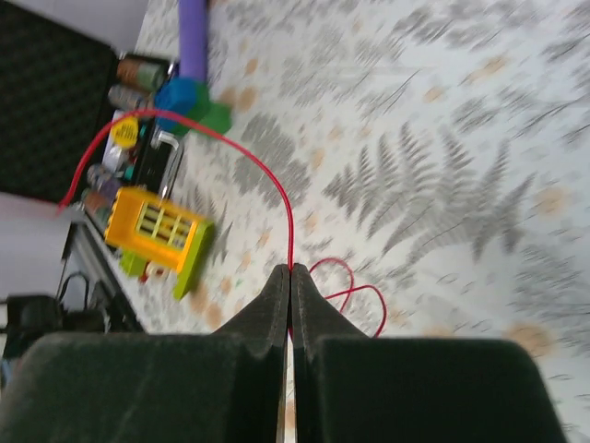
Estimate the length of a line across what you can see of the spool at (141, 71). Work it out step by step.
Real size ~ 3.8 cm
Edges: (138, 87), (144, 61)
Size in the image = sqrt((144 - 138)**2 + (87 - 61)**2) = 27 px
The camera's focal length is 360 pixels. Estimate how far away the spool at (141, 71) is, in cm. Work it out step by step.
Depth = focal length * real size / size in the image = 360 * 3.8 / 27 = 50.7 cm
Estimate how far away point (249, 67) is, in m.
0.420
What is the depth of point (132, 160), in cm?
56.2
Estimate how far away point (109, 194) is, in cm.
55.4
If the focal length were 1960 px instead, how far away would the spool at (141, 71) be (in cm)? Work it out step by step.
Depth = focal length * real size / size in the image = 1960 * 3.8 / 27 = 275.9 cm
